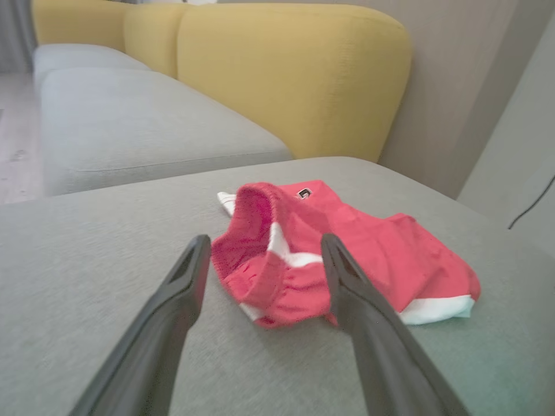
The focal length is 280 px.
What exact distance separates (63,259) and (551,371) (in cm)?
47.5

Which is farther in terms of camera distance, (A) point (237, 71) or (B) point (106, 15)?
(B) point (106, 15)

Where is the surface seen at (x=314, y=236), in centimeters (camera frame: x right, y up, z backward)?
(2.8, -2.2, -21.7)

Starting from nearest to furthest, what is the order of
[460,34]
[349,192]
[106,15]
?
[349,192], [460,34], [106,15]

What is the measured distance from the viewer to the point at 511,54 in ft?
2.385

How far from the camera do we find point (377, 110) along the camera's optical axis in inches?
31.51

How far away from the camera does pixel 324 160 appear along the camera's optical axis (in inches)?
24.50

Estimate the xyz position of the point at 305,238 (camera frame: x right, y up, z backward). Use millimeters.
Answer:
(21, -23, -217)

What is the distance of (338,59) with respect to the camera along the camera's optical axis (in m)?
0.687

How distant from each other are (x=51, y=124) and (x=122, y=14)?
2.104 meters

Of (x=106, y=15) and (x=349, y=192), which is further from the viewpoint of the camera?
(x=106, y=15)

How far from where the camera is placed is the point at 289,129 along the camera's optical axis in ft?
2.709

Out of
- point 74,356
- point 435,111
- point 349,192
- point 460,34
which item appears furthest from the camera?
point 435,111

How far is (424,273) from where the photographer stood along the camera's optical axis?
0.283 meters

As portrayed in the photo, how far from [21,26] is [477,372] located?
3844mm

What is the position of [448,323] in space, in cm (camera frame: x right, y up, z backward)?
(16.6, -11.3, -27.2)

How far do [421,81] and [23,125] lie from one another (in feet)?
6.380

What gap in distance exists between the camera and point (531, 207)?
2.788ft

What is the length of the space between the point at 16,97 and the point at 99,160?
216.3 cm

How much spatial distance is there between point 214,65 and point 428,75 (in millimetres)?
774

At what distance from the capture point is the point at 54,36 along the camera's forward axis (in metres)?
2.010

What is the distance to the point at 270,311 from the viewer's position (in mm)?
180

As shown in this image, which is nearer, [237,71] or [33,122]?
[237,71]
